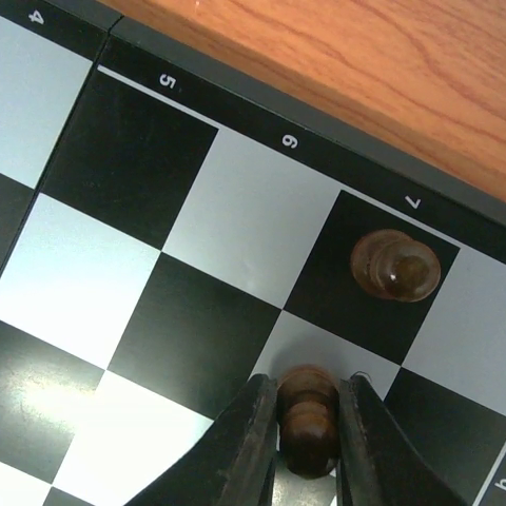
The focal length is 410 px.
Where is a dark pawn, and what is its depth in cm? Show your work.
Location: (308, 403)
Edges: (306, 366), (309, 477)
Apparent size = sqrt((309 - 306)^2 + (477 - 366)^2) = 111 px
Physical size: about 2.3 cm
Distance = focal length * physical size / apparent size = 410 * 2.3 / 111 = 8.5 cm
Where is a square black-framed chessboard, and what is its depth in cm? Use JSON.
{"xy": [172, 213], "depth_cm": 9.6}
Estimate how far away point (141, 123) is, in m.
0.096
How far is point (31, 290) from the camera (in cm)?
9.7
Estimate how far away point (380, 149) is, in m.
0.097
